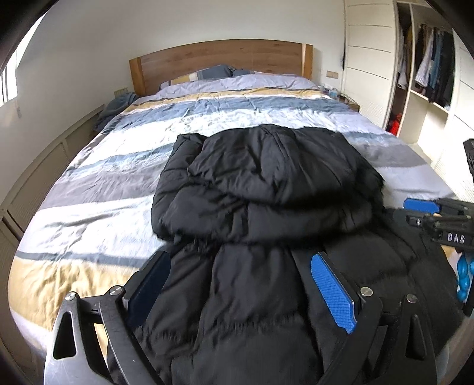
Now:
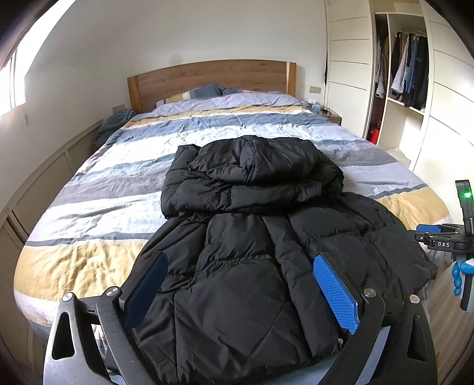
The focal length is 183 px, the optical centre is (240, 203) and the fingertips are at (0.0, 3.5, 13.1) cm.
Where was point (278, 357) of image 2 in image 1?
out of view
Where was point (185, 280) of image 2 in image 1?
[183, 344]
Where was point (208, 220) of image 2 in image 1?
[214, 253]
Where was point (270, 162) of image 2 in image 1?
[310, 177]
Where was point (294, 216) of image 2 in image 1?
[333, 248]
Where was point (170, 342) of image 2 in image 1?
out of view
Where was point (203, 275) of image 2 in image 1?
[207, 343]
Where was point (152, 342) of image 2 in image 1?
out of view
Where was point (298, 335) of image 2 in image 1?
out of view
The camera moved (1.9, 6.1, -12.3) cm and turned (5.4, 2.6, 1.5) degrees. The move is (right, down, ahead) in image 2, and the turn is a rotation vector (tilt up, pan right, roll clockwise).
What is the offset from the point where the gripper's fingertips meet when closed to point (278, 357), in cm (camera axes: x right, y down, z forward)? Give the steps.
Same point in image 1: out of view, so can't triangulate
Depth ≈ 15.1 cm
Right of the camera ≈ 4.5 cm
Down from the camera ≈ 17.7 cm
From the fingertips = (right, down, depth) − fingertips = (4.5, 17.7, 15.1) − (0.0, 3.5, 13.1) = (4.5, 14.2, 2.0) cm
Between the fingers? no
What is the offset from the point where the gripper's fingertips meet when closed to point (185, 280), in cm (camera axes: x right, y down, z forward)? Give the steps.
Same point in image 1: (183, 344)
Lens distortion: too large to triangulate
Depth ≈ 26.5 cm
Right of the camera ≈ -8.8 cm
Down from the camera ≈ 12.4 cm
From the fingertips = (right, down, depth) − fingertips = (-8.8, 12.4, 26.5) − (0.0, 3.5, 13.1) = (-8.8, 8.9, 13.4) cm
Between the fingers? no
